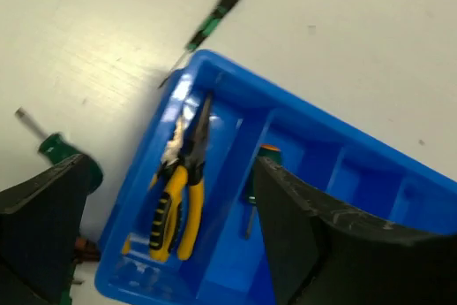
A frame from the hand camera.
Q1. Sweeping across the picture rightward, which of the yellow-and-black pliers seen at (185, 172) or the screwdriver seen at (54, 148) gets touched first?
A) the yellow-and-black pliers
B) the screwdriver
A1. B

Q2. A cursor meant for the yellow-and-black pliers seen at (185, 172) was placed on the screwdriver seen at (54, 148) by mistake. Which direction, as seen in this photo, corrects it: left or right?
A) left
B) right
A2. B

